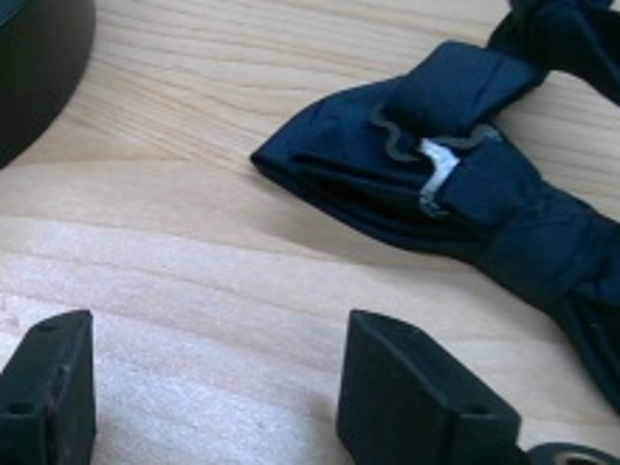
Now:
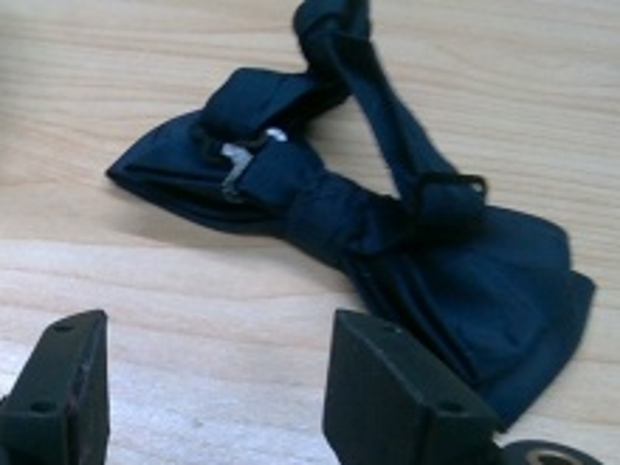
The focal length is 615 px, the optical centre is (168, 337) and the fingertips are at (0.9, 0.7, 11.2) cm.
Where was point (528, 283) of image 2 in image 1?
out of view
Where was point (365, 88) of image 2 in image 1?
out of view
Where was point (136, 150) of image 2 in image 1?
[290, 132]
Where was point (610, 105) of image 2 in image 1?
out of view
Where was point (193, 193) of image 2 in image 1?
[369, 196]
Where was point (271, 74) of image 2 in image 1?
[485, 54]
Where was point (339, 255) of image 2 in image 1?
[559, 296]
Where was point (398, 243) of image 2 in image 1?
out of view
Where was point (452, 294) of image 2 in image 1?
out of view
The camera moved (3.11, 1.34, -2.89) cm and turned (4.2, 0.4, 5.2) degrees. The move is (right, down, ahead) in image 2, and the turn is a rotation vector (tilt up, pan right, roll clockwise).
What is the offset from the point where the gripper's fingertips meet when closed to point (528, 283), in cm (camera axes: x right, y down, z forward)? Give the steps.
Same point in image 1: out of view, so can't triangulate
Depth by eye ≈ 13.2 cm
Right of the camera = (x − centre x) × depth / focal length = (528 − 168) × 13.2 / 615 = 7.7 cm
Down from the camera = (y − centre y) × depth / focal length = (283 − 337) × 13.2 / 615 = -1.2 cm
From the fingertips = (right, down, depth) − fingertips = (7.7, -1.2, 13.2) − (0.9, 0.7, 11.2) = (6.8, -1.9, 2.0) cm
Between the fingers? no
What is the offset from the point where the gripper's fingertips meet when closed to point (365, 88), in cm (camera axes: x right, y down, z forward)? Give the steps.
Same point in image 1: out of view, so can't triangulate
Depth by eye ≈ 13.7 cm
Right of the camera = (x − centre x) × depth / focal length = (365 − 168) × 13.7 / 615 = 4.4 cm
Down from the camera = (y − centre y) × depth / focal length = (88 − 337) × 13.7 / 615 = -5.5 cm
From the fingertips = (right, down, depth) − fingertips = (4.4, -5.5, 13.7) − (0.9, 0.7, 11.2) = (3.5, -6.2, 2.5) cm
Between the fingers? no
